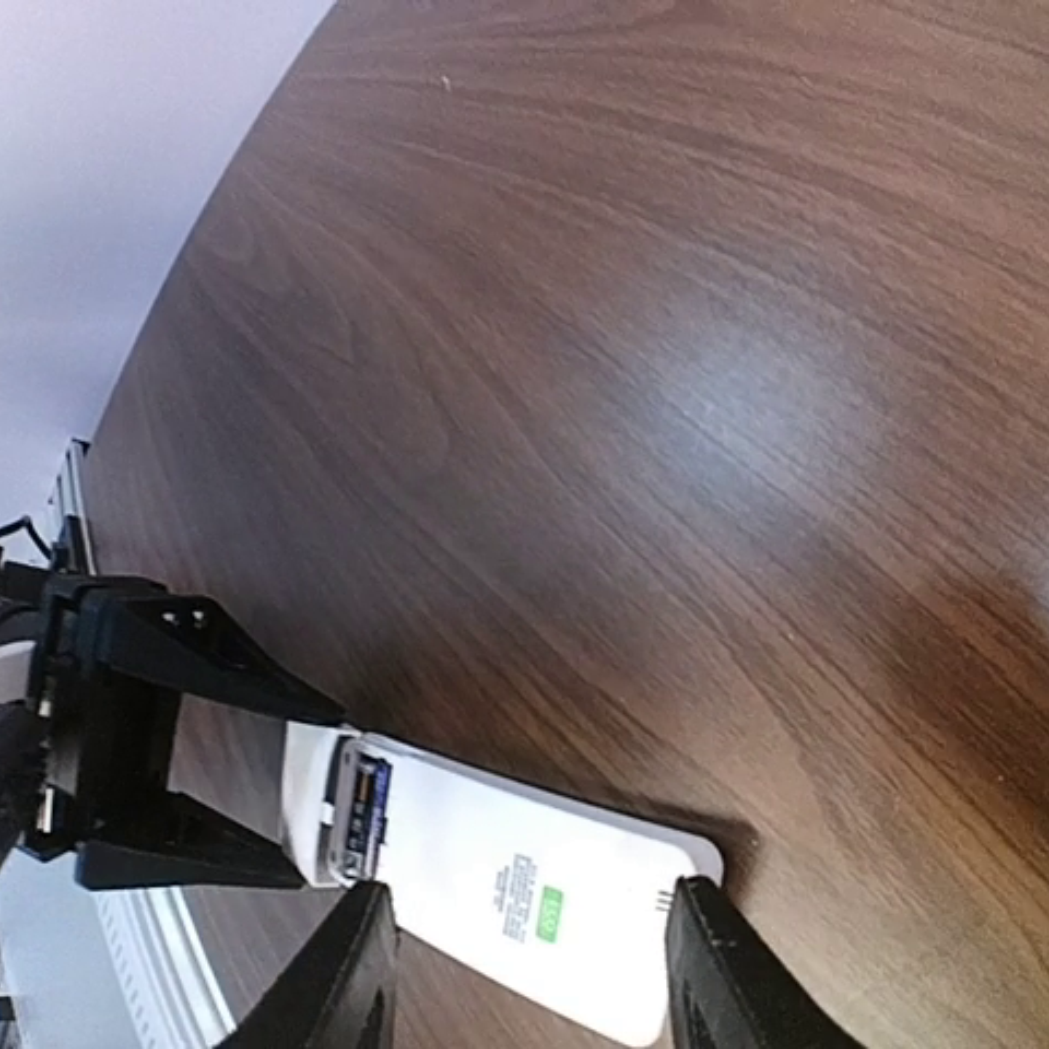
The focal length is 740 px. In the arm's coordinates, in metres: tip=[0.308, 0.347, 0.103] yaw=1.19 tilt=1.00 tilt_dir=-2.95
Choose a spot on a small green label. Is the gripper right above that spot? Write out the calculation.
Small green label: at (549, 912)
Going straight down, the gripper lands at: (774, 855)
Error right in the image ~ -0.053 m
Error up in the image ~ -0.014 m
Image right, in the arm's axes = (cos(yaw), sin(yaw)) = (cos(1.19), sin(1.19)) = (0.372, 0.928)
Image up, in the arm's axes = (-sin(yaw), cos(yaw)) = (-0.928, 0.372)
Move = error right * image right + error up * image up = -0.053 * (0.372, 0.928) + (-0.014) * (-0.928, 0.372) = (-0.007, -0.054) m
Target = tip + move = (0.308, 0.347) + (-0.007, -0.054) = (0.301, 0.293) m
Distance to move = sqrt((-0.007)**2 + (-0.054)**2) = 0.054 m
Lined up (within 0.02 m)? 0.054 >= 0.02, so no
